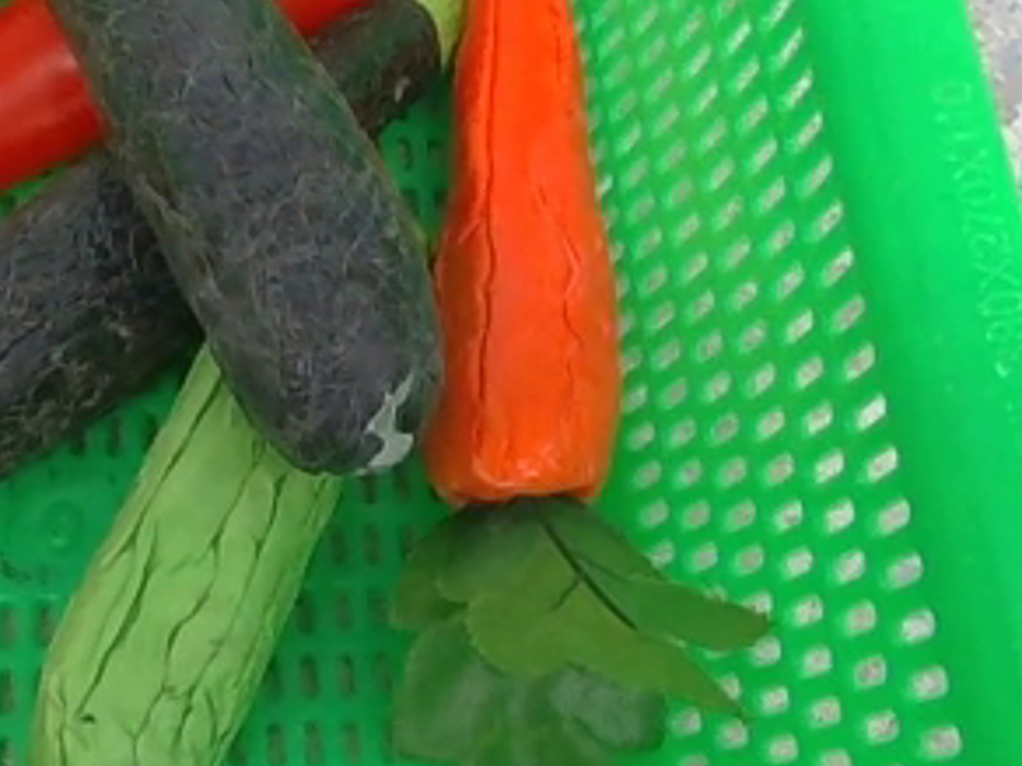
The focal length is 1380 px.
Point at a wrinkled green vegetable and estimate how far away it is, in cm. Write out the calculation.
Location: (173, 624)
Edge pixels: (84, 576), (264, 669)
Apparent size = √((264 − 84)² + (669 − 576)²) = 203 px
Real size ≈ 3.2 cm
Distance from the camera = focal length × real size ÷ apparent size = 1380 × 3.2 ÷ 203 = 21.8 cm
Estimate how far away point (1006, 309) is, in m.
0.17
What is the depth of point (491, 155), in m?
0.25
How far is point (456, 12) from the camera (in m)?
0.27
